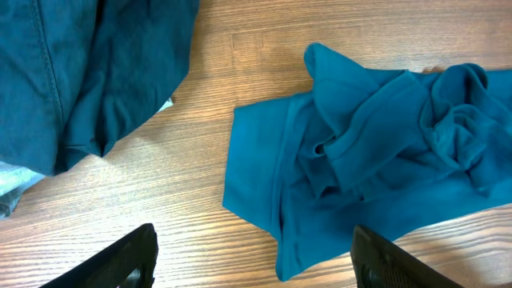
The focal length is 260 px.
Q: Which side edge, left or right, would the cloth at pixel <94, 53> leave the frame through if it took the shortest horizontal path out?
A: Left.
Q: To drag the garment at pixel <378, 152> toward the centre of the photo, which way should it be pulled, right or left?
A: Left.
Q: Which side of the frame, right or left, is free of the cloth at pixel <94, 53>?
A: Right.
